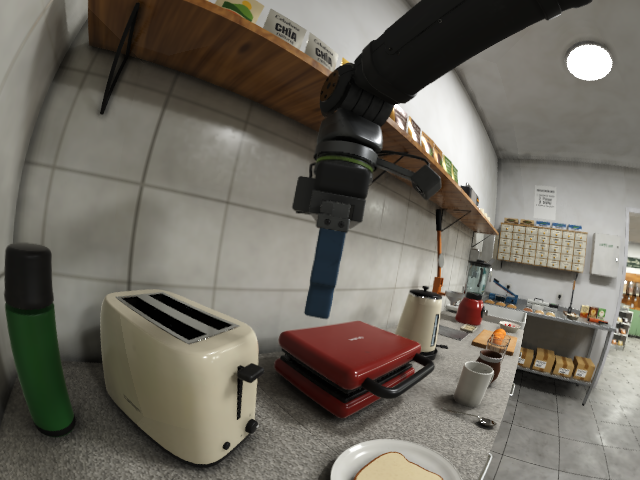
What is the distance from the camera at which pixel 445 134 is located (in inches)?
55.01

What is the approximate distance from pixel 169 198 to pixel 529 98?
257.3 cm

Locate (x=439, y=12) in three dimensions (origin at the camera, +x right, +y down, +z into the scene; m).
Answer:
(0.091, -0.172, 0.129)

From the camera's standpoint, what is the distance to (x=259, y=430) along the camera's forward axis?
34.9 cm

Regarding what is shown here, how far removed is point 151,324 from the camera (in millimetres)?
271

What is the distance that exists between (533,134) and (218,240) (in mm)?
3063

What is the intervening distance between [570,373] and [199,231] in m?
3.161

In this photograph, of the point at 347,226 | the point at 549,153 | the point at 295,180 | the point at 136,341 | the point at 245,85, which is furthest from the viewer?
the point at 549,153

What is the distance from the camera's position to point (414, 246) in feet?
3.916

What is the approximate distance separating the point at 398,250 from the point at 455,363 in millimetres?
529

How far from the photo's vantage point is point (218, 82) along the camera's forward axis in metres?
0.478

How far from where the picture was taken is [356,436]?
369mm

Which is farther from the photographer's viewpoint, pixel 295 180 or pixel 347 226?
pixel 295 180

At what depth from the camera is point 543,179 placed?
2.344 meters

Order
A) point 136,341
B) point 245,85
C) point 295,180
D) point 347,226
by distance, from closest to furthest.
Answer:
1. point 347,226
2. point 136,341
3. point 245,85
4. point 295,180

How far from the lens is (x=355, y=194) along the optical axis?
8.61 inches

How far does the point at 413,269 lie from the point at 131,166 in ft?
3.914

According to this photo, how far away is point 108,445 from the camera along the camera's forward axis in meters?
0.194

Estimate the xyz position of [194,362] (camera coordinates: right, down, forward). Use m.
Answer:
(-0.134, 0.131, 0.236)

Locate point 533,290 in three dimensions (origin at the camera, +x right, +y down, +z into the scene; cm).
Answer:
(253.9, 60.1, 233.8)

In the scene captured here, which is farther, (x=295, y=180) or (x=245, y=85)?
(x=295, y=180)

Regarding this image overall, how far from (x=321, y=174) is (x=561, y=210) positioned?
348.4 cm

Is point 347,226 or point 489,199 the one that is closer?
point 347,226
